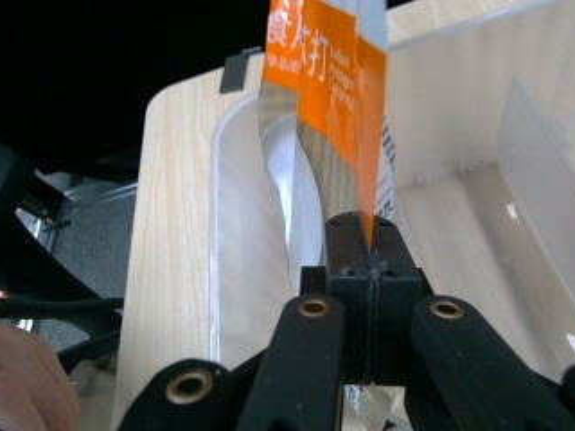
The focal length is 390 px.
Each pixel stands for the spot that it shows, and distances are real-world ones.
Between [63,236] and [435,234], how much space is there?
1.310m

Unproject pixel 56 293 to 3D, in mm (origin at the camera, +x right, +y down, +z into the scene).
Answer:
(-244, 83, 433)

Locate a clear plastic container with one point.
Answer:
(478, 180)

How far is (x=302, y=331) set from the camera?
64 mm

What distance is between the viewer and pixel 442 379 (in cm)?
5.7

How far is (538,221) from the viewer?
0.192m

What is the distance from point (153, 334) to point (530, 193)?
23.0 cm

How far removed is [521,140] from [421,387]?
165mm

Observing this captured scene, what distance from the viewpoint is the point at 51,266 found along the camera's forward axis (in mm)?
423

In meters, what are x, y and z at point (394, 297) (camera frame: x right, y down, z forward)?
(0.021, 0.016, 0.074)

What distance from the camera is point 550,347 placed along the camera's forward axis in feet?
0.557

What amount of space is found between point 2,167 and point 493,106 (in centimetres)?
32.7

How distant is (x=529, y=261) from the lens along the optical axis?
0.191 meters

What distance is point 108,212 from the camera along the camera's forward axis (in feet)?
4.099

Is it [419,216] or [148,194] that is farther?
[148,194]

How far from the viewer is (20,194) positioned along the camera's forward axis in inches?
11.87

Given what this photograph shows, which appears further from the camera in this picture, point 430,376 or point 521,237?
point 521,237

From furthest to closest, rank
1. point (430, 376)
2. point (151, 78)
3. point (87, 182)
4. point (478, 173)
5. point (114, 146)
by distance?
point (87, 182) > point (114, 146) > point (151, 78) > point (478, 173) > point (430, 376)
